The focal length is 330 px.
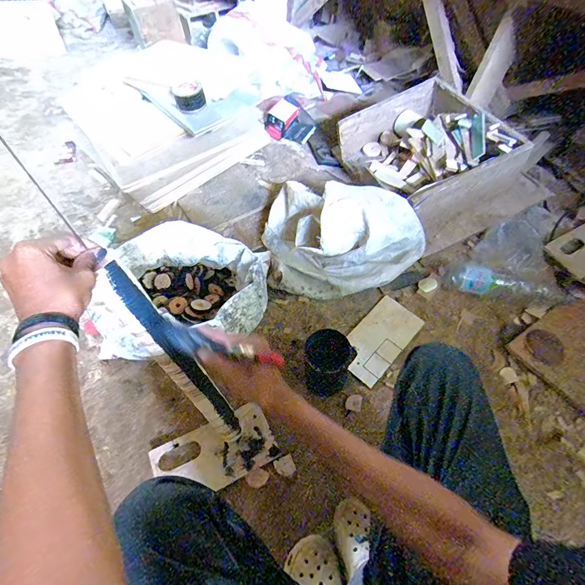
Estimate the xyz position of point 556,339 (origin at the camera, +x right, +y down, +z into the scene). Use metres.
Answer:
(0.683, 0.123, 0.844)

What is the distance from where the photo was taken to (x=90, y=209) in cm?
107.2

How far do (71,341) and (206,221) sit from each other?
0.841 metres

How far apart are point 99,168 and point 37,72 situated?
83.4cm

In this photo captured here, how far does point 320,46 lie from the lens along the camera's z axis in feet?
5.921

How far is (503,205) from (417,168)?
0.938ft

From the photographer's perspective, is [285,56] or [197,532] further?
[285,56]

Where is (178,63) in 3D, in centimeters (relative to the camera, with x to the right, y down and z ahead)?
(-51.5, -103.9, 147.5)

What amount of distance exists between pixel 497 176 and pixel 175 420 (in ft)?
3.520

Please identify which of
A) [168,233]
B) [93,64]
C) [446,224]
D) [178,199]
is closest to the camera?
[168,233]

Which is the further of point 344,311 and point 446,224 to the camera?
point 446,224

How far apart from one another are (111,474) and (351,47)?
225.1 centimetres

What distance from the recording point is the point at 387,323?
0.875 meters

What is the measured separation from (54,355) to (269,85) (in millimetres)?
1472

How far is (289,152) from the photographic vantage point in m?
1.339

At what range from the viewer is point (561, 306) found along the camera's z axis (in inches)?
35.22

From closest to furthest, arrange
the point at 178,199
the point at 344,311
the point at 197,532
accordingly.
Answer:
the point at 197,532, the point at 344,311, the point at 178,199

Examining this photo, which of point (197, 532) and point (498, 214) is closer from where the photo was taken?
point (197, 532)

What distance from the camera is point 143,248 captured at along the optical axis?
2.669ft

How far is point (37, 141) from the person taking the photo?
4.083ft

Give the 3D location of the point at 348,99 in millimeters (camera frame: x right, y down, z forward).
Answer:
(272, -933, 1573)

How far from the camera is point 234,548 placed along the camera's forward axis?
37.0cm

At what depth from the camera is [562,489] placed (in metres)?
0.677
